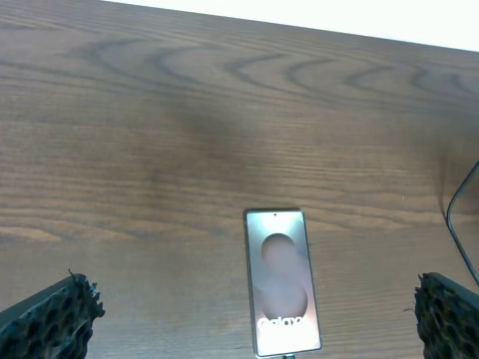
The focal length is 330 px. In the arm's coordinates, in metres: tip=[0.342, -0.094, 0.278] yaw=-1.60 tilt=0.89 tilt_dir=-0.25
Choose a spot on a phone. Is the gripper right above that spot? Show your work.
Phone: pixel (286, 333)
Spot straight below the gripper: (178, 310)
Offset right in the image ≈ 0.120 m
Offset up in the image ≈ -0.023 m
Image right, in the arm's axes = (cos(yaw), sin(yaw)) = (cos(-1.60), sin(-1.60)) = (-0.029, -1.000)
Image up, in the arm's axes = (-sin(yaw), cos(yaw)) = (1.000, -0.029)
Move = offset right × image right + offset up × image up = 0.120 × (-0.029, -1.000) + (-0.023) × (1.000, -0.029) = (-0.026, -0.119) m
New position = tip + move = (0.342, -0.094) + (-0.026, -0.119) = (0.316, -0.213) m
Length of the move = √((-0.026)² + (-0.119)²) = 0.122 m
Lined up (within 0.02 m)? 0.122 ≥ 0.02, so no
